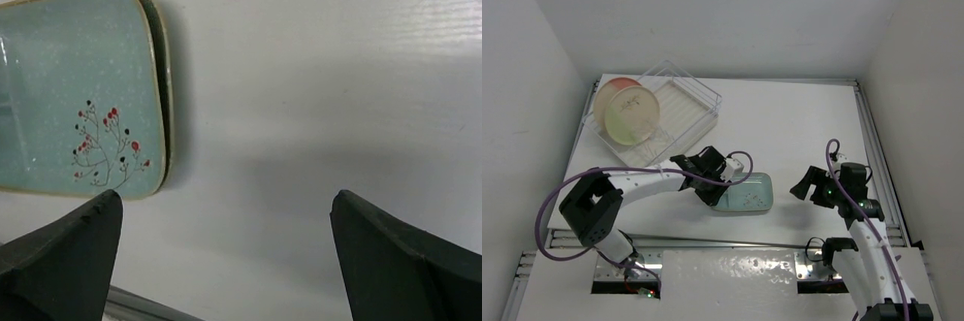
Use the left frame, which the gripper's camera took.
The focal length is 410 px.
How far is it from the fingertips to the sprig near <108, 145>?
15.1cm.
